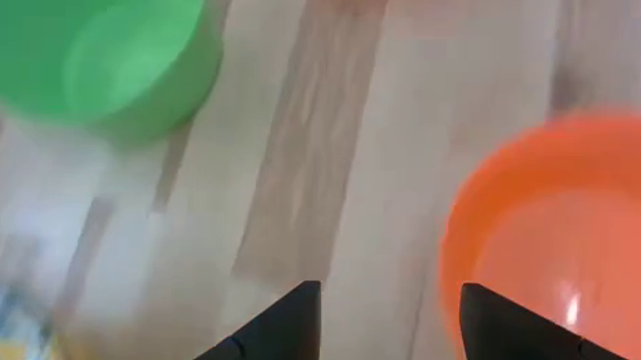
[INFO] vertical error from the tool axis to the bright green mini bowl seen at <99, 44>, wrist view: Up: 6.4 cm
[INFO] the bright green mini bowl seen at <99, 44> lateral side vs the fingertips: Left
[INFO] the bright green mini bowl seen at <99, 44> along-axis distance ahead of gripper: 17.8 cm
